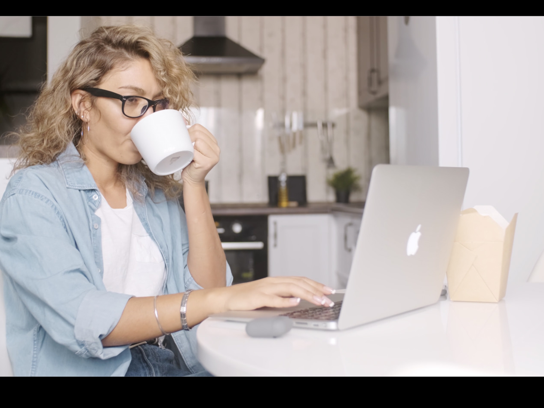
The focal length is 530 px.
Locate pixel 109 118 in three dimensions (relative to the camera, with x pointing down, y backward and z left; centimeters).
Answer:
(-17, -104, 32)

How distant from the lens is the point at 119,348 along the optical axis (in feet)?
2.65

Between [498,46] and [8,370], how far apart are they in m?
1.66

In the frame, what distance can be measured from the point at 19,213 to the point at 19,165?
323mm

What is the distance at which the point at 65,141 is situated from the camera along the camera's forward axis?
3.59 ft

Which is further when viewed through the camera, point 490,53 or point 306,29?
point 306,29

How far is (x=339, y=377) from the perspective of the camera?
1.92 feet

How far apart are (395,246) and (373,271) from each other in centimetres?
6

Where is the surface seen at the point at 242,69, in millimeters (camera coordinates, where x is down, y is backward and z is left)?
(-875, -3408, 190)

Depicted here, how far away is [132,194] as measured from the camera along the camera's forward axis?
1.16m

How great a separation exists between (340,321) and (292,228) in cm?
235

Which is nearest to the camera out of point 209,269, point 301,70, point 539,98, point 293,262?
point 209,269

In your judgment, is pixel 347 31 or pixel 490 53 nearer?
pixel 490 53

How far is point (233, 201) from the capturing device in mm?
3647

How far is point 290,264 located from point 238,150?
3.21 feet

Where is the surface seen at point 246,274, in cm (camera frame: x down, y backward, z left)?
(41, -305, 15)

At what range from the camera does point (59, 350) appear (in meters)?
0.92

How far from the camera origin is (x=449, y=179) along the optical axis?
0.84 metres

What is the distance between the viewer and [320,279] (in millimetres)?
3136

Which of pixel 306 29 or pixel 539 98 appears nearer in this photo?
pixel 539 98

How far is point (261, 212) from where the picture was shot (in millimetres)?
3021

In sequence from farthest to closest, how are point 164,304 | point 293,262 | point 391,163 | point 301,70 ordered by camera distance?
point 301,70, point 293,262, point 391,163, point 164,304

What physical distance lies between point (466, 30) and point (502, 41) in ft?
0.38
